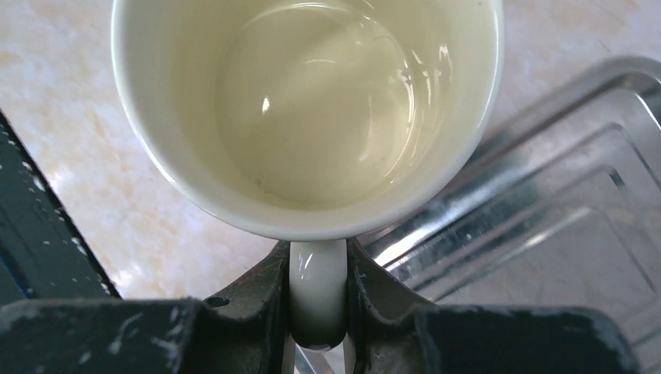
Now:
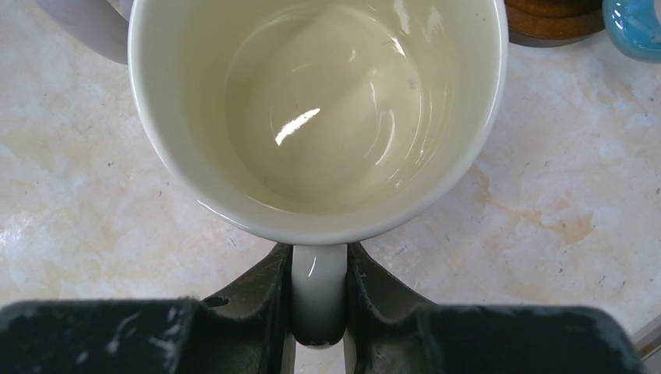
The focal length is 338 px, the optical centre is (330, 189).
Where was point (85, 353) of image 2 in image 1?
on the gripper
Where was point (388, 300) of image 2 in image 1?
on the gripper
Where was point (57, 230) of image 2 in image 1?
[55, 65]
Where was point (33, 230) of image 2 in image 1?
[40, 64]
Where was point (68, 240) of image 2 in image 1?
[61, 72]
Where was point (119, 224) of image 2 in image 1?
[93, 64]
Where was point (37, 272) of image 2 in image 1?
[39, 91]
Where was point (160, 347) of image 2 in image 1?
on the gripper
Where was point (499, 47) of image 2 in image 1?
moved
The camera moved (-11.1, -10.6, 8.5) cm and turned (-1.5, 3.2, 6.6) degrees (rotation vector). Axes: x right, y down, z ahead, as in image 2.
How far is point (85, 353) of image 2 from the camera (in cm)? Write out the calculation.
Match in image 1: it moves with the camera, so can't triangulate
Depth: about 3.0 cm
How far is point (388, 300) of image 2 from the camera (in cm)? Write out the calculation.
Match in image 1: it moves with the camera, so can't triangulate
Depth: about 7.5 cm
